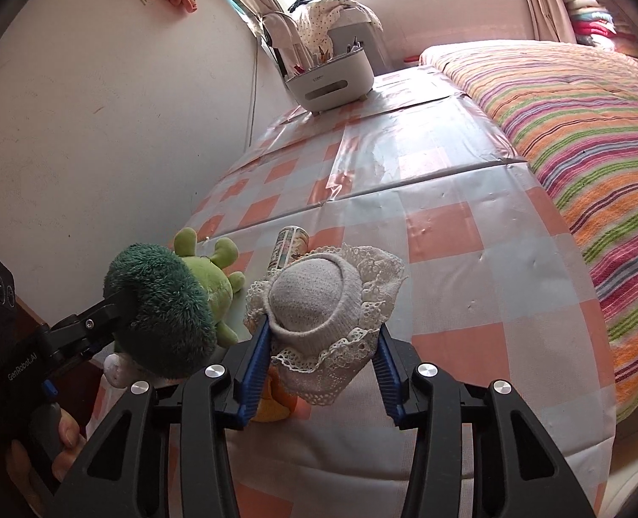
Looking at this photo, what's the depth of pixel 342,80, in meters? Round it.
0.48
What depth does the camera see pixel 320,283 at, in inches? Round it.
4
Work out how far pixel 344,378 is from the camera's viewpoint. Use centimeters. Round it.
9
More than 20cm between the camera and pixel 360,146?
yep
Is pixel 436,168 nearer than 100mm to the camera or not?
nope
